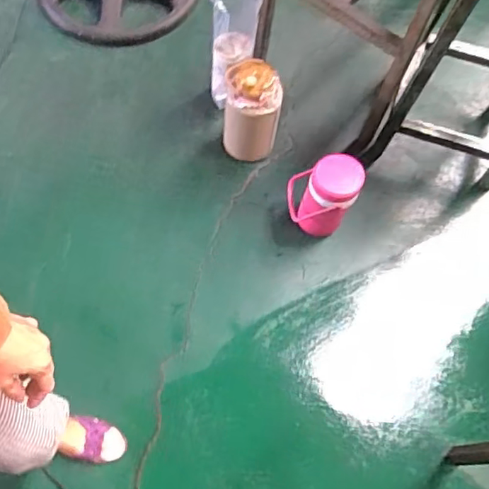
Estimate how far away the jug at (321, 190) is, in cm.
129.0
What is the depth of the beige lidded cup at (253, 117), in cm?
136.4
